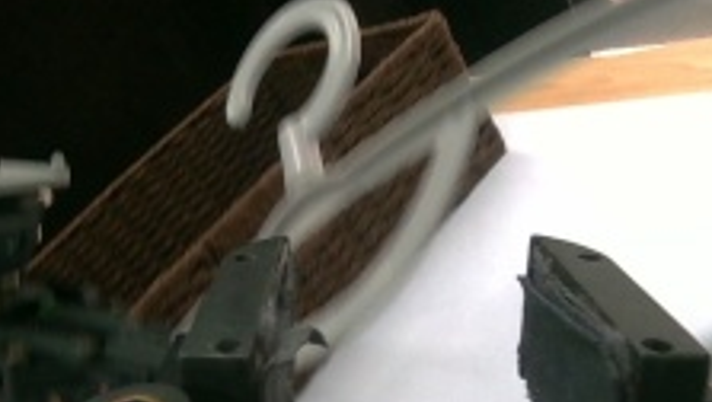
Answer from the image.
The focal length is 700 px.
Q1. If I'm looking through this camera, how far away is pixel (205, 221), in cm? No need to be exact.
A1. 66 cm

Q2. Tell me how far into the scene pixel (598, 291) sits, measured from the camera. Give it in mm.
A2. 86 mm

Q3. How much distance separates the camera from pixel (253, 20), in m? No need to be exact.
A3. 1.46 m

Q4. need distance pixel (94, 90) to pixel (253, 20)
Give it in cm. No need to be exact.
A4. 36 cm

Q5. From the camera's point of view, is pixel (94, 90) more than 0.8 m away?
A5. yes

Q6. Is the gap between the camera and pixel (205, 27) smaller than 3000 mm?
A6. yes

